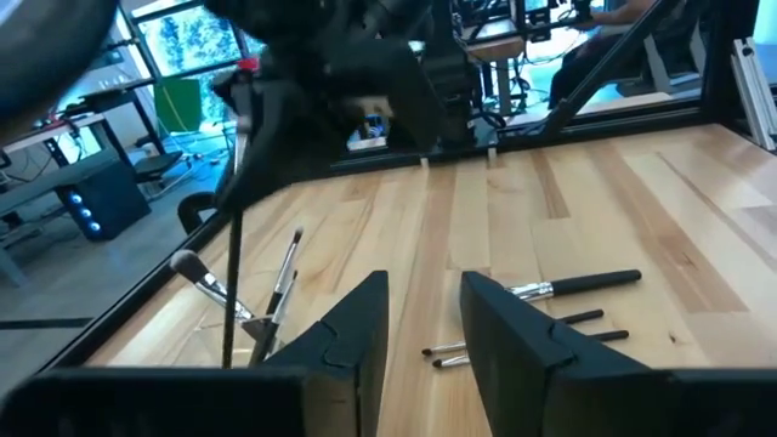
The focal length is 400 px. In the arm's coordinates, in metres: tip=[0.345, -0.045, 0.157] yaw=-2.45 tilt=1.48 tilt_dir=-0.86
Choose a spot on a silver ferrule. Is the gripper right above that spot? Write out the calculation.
Silver ferrule: at (532, 290)
Spot straight below the gripper: below the picture
Offset right in the picture ≈ 0.075 m
Offset up in the picture ≈ 0.192 m
Picture right, in the arm's axes = (cos(yaw), sin(yaw)) = (cos(-2.45), sin(-2.45)) = (-0.770, -0.638)
Picture up, in the arm's axes = (-sin(yaw), cos(yaw)) = (0.638, -0.770)
Move = offset right · picture right + offset up · picture up = 0.075 · (-0.770, -0.638) + 0.192 · (0.638, -0.770) = (0.065, -0.196) m
Target = tip + move = (0.345, -0.045) + (0.065, -0.196) = (0.410, -0.241) m
Length of the move = √(0.065² + (-0.196)²) = 0.206 m
Lined up (within 0.02 m)? 0.206 ≥ 0.02, so no
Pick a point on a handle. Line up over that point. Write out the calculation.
Handle: at (578, 284)
Spot straight below the gripper: below the picture
Offset right in the picture ≈ 0.113 m
Offset up in the picture ≈ 0.188 m
Picture right, in the arm's axes = (cos(yaw), sin(yaw)) = (cos(-2.45), sin(-2.45)) = (-0.770, -0.638)
Picture up, in the arm's axes = (-sin(yaw), cos(yaw)) = (0.638, -0.770)
Move = offset right · picture right + offset up · picture up = 0.113 · (-0.770, -0.638) + 0.188 · (0.638, -0.770) = (0.033, -0.217) m
Target = tip + move = (0.345, -0.045) + (0.033, -0.217) = (0.378, -0.262) m
Length of the move = √(0.033² + (-0.217)²) = 0.219 m
Lined up already (within 0.02 m)? 0.219 ≥ 0.02, so no
